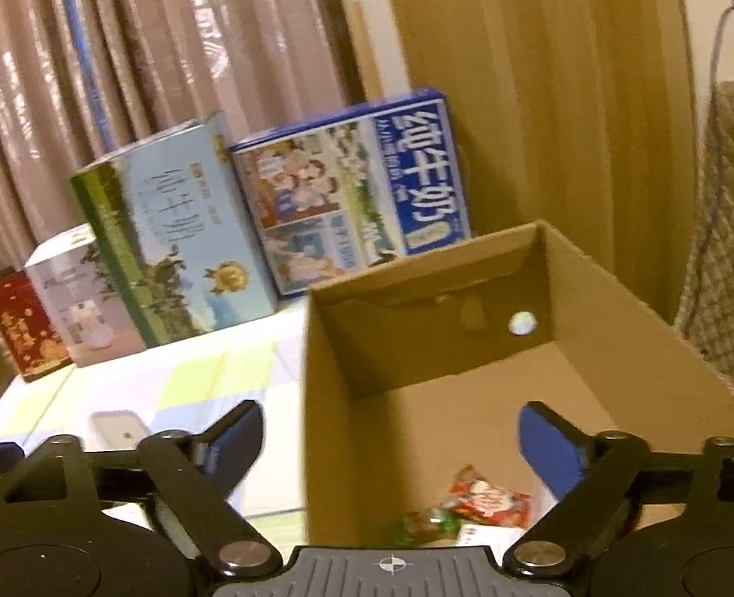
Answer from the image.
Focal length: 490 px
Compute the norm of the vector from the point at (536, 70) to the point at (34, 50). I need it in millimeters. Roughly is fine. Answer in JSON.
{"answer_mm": 1502}
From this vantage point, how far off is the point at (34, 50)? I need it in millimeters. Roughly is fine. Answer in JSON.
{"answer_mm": 1208}
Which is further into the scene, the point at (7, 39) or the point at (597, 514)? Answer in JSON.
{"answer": "point at (7, 39)"}
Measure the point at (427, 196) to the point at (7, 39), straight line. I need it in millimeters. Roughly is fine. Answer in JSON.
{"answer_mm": 1550}
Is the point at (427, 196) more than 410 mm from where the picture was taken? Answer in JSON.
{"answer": true}
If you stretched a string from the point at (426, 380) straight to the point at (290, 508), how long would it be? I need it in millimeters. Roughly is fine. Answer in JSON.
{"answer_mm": 174}
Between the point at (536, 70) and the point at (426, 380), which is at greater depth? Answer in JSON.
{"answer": "point at (536, 70)"}
